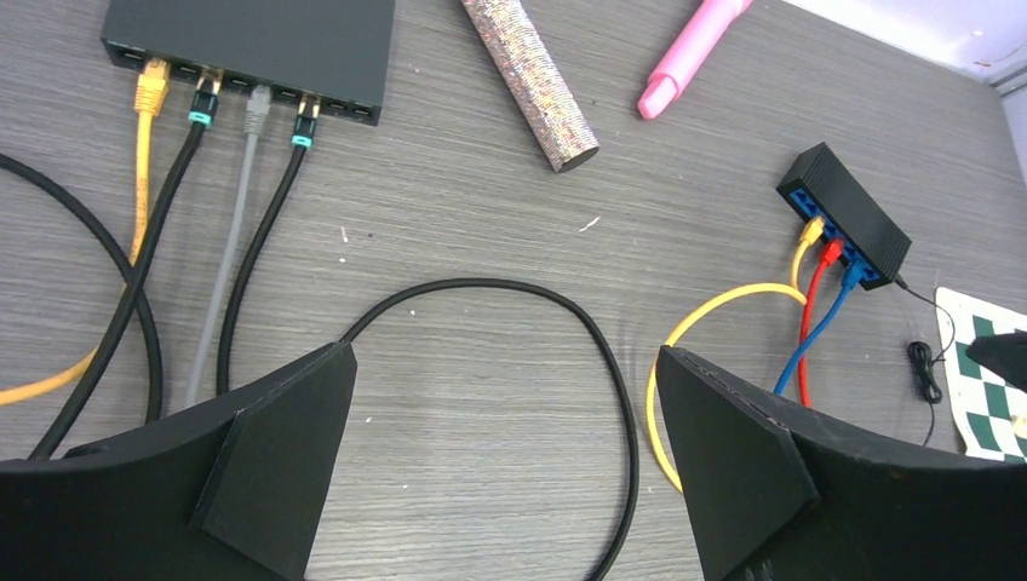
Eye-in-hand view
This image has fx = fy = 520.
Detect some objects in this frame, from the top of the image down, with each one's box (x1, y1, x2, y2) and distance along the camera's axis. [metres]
1. glittery cylinder: [461, 0, 599, 173]; 0.389 m
2. pink plastic tube: [638, 0, 753, 120]; 0.461 m
3. black network switch: [102, 0, 395, 125]; 0.346 m
4. yellow ethernet cable: [0, 59, 170, 405]; 0.304 m
5. black network switch: [778, 143, 911, 289]; 0.494 m
6. black cable: [216, 146, 308, 395]; 0.301 m
7. black cable: [0, 154, 163, 422]; 0.281 m
8. yellow ethernet cable: [790, 215, 825, 293]; 0.488 m
9. red ethernet cable: [797, 238, 844, 408]; 0.491 m
10. blue ethernet cable: [774, 260, 866, 396]; 0.494 m
11. black cable: [895, 276, 956, 447]; 0.514 m

